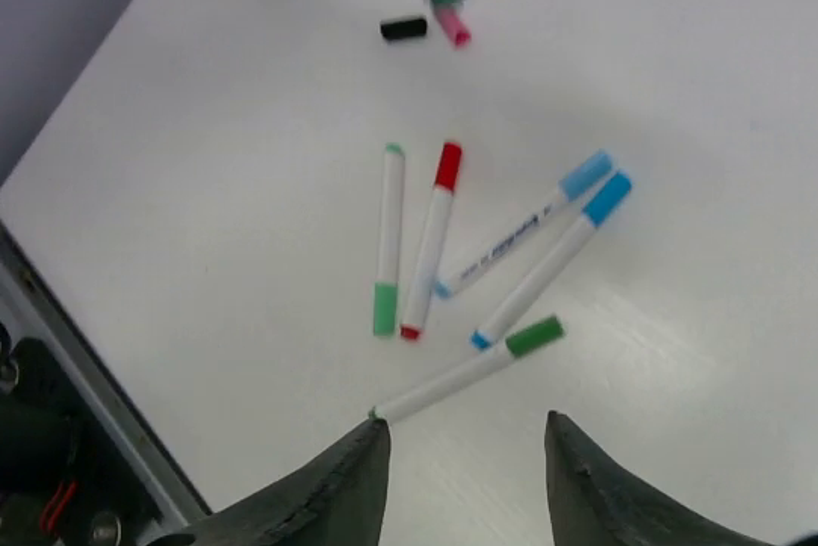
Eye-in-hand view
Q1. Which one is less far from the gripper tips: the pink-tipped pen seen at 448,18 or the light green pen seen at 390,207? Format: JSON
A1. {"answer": "light green pen"}

